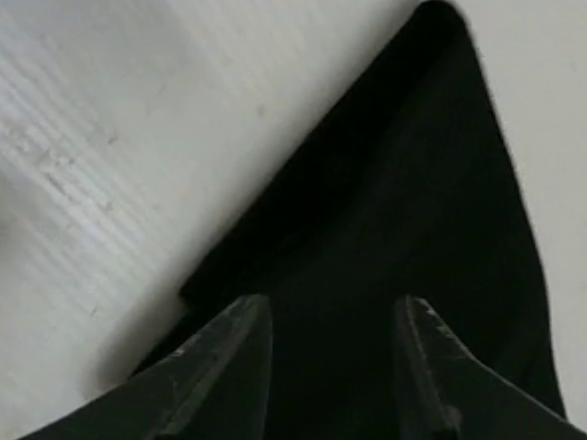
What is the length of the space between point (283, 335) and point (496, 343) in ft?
0.442

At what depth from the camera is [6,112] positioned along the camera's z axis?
0.151 meters

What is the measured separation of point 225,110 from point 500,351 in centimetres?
19.1

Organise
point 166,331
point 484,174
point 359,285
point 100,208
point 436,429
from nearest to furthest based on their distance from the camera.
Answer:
point 436,429, point 100,208, point 166,331, point 359,285, point 484,174

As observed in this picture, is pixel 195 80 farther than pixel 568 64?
No

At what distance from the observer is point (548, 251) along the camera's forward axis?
14.74 inches

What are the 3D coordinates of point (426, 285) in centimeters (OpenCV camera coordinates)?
(4.8, 2.4, 27.6)

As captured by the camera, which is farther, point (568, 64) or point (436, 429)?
point (568, 64)

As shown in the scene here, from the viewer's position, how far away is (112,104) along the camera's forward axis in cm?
16.9

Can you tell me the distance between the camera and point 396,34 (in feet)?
0.787

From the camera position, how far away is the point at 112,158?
0.172 meters

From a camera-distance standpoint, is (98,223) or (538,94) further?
(538,94)

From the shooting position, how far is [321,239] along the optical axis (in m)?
0.218

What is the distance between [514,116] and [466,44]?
0.235 ft

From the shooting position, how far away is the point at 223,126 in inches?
7.62

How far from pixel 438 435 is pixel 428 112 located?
0.578 ft

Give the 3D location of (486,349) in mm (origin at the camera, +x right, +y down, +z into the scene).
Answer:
(81, 54, 319)

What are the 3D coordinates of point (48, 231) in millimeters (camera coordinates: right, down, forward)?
(-50, 2, 163)

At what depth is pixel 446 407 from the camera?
88mm

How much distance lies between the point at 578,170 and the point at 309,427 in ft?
0.712

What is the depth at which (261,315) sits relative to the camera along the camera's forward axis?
0.464 ft

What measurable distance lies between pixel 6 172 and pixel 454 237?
0.573 feet

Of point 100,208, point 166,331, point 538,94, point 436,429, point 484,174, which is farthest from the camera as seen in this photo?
point 538,94
